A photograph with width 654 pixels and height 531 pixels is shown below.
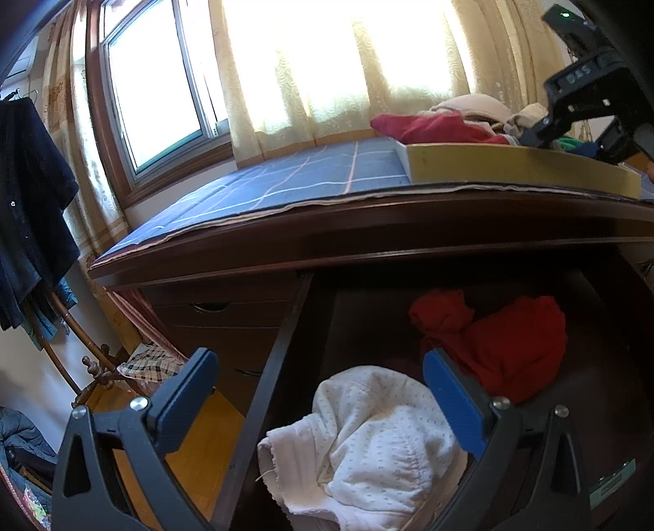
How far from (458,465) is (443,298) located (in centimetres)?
16.4

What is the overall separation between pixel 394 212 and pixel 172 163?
3.398ft

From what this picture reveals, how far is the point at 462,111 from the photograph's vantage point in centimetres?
17.4

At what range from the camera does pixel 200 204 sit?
332 millimetres

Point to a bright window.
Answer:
(160, 82)

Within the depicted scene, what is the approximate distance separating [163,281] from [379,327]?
0.266 m

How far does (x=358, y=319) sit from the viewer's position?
28.4 centimetres

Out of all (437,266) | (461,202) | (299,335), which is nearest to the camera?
(461,202)

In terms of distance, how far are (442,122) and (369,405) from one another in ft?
0.697

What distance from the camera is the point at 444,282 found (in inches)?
11.71

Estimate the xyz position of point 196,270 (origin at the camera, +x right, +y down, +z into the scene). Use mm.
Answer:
(-133, -10, 246)

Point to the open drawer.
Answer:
(285,326)

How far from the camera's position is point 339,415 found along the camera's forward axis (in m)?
0.129

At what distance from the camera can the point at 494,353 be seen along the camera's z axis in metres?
0.156

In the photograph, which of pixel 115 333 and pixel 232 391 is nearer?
pixel 232 391

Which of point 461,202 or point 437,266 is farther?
point 437,266

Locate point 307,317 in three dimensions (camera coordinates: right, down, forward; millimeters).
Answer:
(-10, 33, 211)

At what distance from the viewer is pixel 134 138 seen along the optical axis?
831 mm

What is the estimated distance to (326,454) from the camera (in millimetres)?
113
